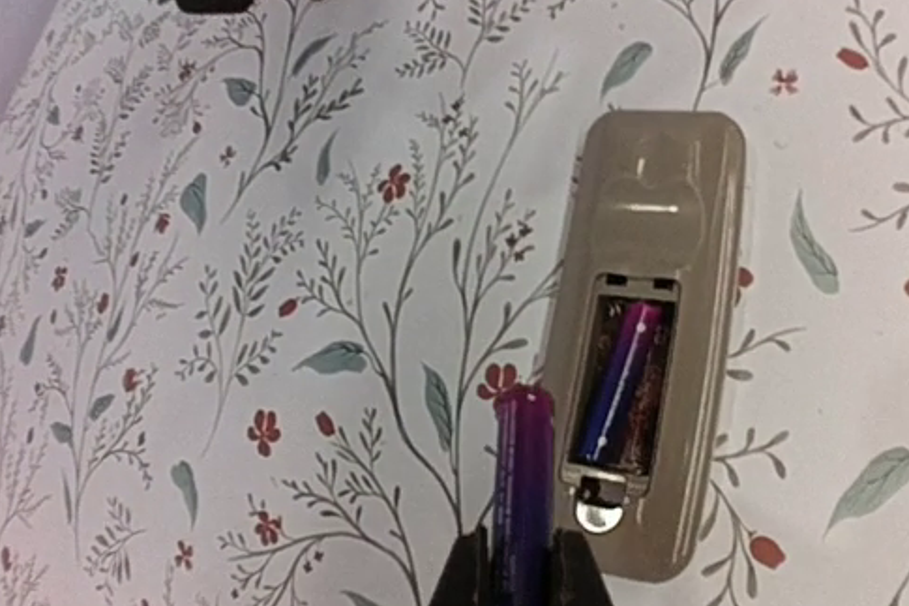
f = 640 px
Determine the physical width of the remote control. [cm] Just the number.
4.7

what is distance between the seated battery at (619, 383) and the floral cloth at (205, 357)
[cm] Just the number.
17.6

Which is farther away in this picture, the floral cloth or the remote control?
floral cloth

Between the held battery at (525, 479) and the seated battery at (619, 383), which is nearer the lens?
held battery

